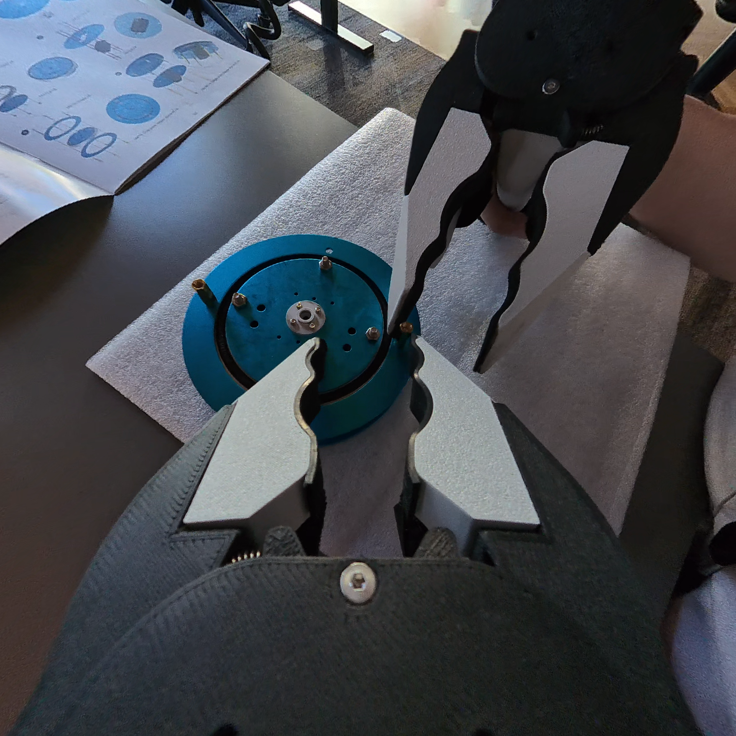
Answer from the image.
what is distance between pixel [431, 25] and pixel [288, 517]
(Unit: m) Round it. 2.65 m.
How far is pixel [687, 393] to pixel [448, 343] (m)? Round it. 0.15 m.
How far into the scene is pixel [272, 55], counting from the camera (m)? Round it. 1.53 m.
